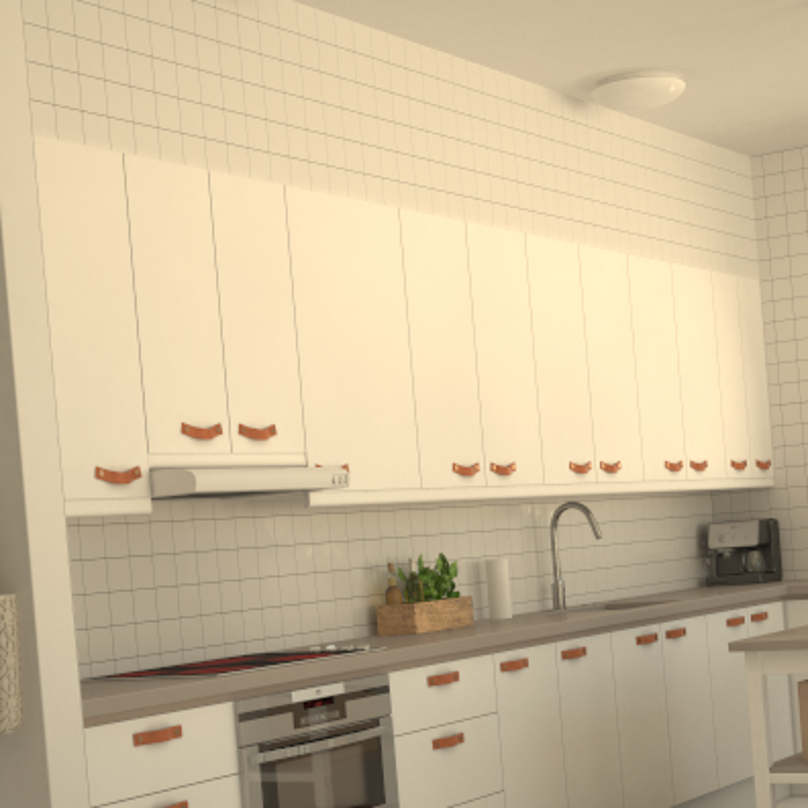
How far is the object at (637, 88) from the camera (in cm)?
679.4
